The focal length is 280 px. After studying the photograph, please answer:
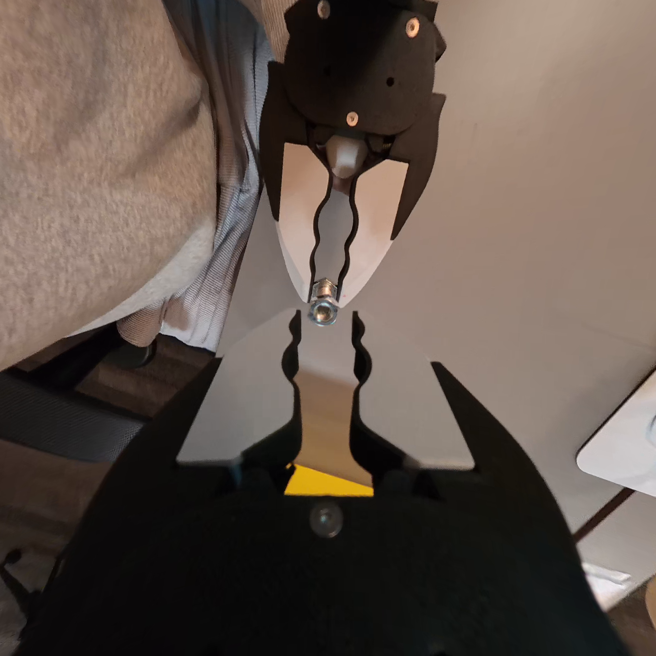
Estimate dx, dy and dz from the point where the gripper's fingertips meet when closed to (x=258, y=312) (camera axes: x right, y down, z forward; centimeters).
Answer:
(-7.7, -1.0, 16.3)

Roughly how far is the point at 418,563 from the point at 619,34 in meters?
0.385

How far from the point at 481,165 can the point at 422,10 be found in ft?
0.533

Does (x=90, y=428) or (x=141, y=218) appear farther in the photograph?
(x=90, y=428)

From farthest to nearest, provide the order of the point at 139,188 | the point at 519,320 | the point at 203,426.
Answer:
1. the point at 519,320
2. the point at 139,188
3. the point at 203,426

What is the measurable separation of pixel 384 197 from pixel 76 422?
1.331ft

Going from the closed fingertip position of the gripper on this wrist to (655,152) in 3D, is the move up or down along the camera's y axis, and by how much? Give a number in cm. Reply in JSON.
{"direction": "up", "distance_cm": 14.9}

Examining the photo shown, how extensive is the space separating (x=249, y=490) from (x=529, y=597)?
0.164 feet

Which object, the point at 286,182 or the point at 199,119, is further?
the point at 199,119

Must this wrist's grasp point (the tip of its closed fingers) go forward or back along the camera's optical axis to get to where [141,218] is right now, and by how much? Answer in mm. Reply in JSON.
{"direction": "forward", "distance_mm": 71}

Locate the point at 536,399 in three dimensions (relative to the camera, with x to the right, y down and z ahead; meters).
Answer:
(0.257, 0.088, 0.339)

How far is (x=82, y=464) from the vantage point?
138.2cm

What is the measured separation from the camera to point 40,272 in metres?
0.167

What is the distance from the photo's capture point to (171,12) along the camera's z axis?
0.856 feet

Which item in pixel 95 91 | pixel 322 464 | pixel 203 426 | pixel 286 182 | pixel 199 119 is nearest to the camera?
pixel 203 426

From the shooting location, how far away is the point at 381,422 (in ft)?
0.241

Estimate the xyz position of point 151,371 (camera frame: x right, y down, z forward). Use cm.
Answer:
(-76.3, 18.9, 119.2)

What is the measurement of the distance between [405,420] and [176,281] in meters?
0.317

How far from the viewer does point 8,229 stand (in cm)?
16.5

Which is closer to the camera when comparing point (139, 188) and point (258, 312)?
point (139, 188)

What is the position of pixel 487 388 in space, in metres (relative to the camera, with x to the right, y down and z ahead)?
(0.195, 0.074, 0.336)

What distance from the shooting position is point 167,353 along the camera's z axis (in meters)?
1.165

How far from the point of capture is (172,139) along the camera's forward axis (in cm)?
23.8

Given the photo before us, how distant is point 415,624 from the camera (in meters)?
0.039

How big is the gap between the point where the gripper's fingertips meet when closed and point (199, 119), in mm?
244

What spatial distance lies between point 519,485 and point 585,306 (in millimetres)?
337

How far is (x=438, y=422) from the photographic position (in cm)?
7.4
